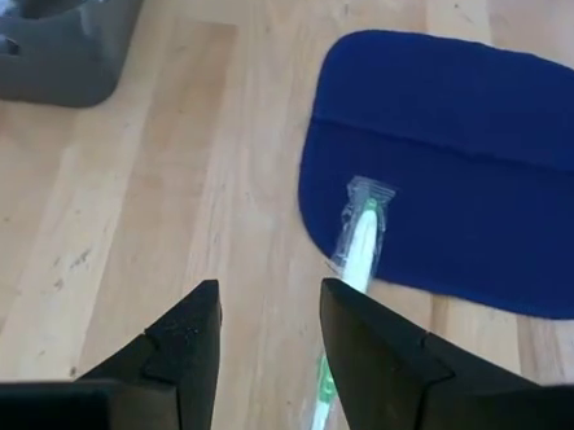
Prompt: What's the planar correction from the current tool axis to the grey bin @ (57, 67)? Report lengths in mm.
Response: left: 111 mm / up: 56 mm

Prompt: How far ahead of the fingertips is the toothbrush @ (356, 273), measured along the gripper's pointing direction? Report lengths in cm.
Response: 11.2 cm

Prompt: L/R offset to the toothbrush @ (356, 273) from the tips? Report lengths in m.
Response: right: 0.060 m

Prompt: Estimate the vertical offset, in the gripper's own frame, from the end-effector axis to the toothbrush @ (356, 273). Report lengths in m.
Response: down: 0.052 m

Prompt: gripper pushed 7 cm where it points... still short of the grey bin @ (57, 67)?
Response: yes

